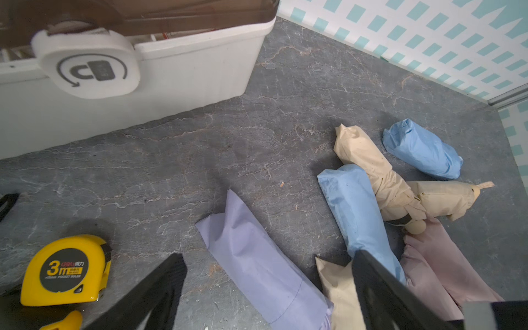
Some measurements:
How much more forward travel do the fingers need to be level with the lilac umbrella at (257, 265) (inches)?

~2.4 in.

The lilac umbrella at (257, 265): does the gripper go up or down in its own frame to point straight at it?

Down.

